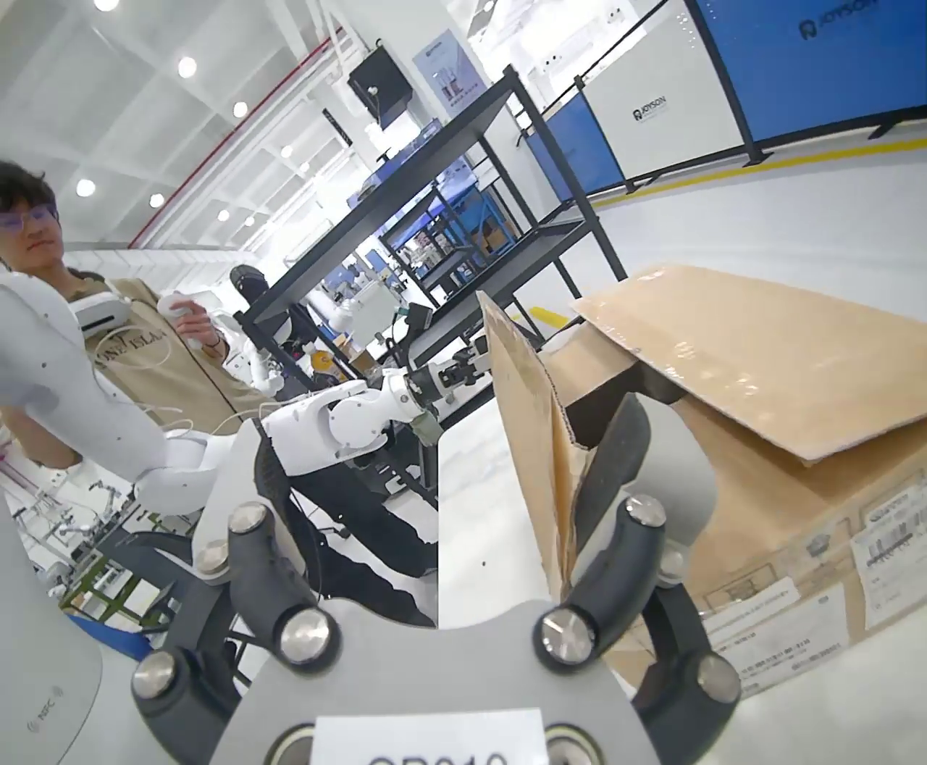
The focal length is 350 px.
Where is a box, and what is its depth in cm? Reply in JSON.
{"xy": [802, 394], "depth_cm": 16.5}
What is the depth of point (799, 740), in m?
0.18
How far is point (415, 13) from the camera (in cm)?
281.9
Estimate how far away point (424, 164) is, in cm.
71.7
